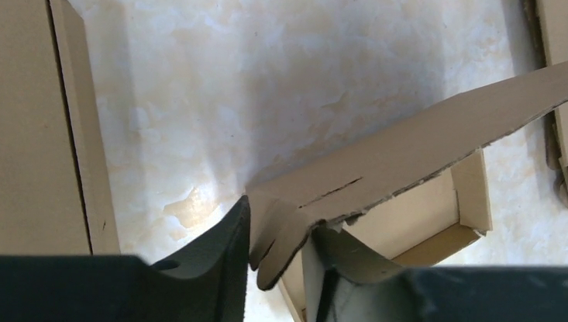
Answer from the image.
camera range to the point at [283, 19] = 10.2 in
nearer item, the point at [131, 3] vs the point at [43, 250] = the point at [43, 250]
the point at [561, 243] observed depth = 16.4 in
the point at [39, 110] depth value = 6.5 in
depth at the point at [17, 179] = 6.6 in
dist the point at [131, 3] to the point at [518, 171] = 16.2 in
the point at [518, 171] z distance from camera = 14.7 in
